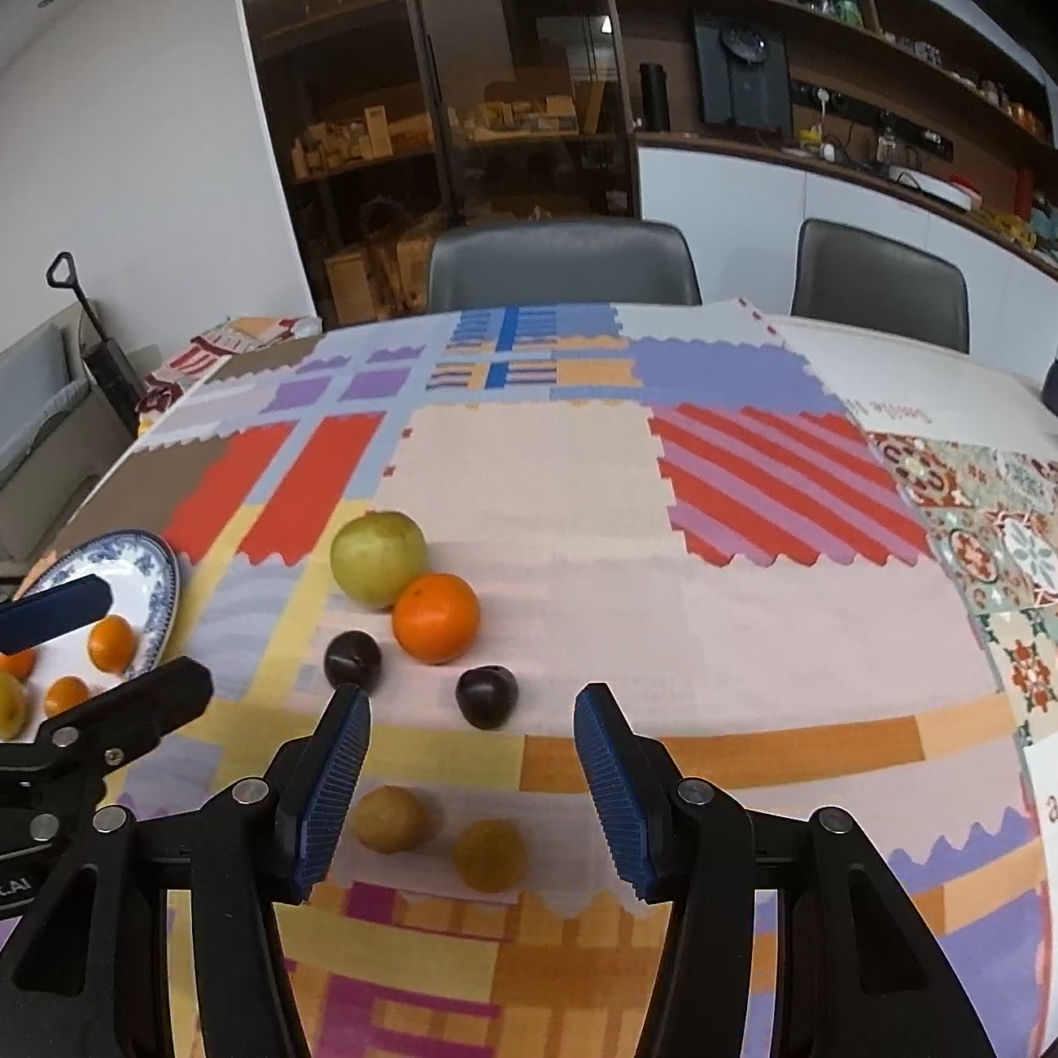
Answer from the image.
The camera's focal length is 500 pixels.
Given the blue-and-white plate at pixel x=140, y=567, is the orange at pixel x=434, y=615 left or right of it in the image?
right
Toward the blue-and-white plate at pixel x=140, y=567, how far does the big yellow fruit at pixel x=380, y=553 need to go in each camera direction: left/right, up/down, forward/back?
left by 19.6 cm; down by 0.8 cm; forward by 7.2 cm
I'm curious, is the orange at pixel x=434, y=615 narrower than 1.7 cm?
nope
